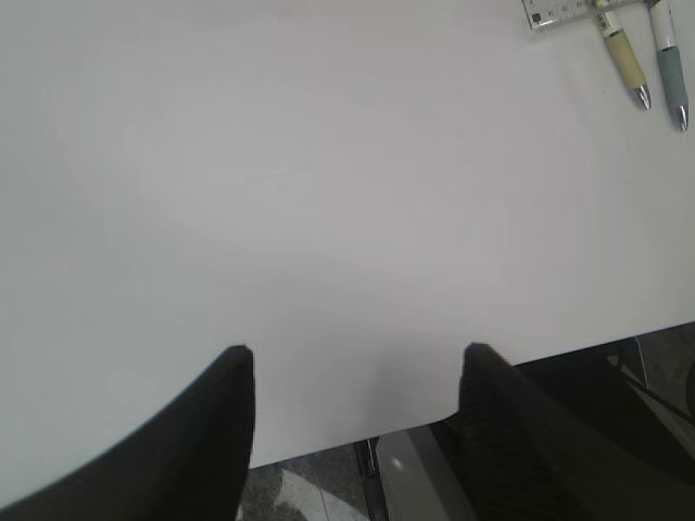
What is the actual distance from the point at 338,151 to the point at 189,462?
0.950 feet

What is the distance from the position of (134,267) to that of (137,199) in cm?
4.4

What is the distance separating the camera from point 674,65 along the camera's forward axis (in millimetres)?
356

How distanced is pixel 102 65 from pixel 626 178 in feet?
1.152

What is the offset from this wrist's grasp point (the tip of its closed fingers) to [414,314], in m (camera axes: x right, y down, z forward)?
(0.042, 0.016, 0.235)

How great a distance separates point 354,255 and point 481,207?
0.298ft

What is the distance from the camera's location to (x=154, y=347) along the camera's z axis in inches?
13.66

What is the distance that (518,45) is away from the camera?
358 mm

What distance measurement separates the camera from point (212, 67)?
34.7 cm

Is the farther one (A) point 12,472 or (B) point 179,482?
(A) point 12,472

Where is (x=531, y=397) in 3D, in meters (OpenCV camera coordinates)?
(0.032, 0.027, 0.093)

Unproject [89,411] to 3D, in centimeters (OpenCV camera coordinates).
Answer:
(-16.6, 10.9, 34.5)

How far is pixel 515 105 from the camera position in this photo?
1.174 feet

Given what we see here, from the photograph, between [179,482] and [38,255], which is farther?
[38,255]

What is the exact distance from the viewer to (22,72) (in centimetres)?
34.1

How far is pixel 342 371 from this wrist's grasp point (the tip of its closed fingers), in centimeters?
23.9

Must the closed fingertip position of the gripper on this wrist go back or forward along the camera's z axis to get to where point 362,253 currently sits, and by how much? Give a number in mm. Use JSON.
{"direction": "forward", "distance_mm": 233}

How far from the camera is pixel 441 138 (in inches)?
13.99

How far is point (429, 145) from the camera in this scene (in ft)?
1.164

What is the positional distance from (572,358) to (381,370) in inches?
7.67

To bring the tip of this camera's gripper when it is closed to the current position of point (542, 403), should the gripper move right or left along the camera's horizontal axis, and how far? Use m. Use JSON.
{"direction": "right", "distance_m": 0.031}

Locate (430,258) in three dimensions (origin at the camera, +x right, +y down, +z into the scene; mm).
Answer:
(55, 11, 356)

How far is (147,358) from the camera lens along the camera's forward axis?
347 mm

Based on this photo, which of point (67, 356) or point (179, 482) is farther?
point (67, 356)

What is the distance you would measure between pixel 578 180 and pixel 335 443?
0.785 ft
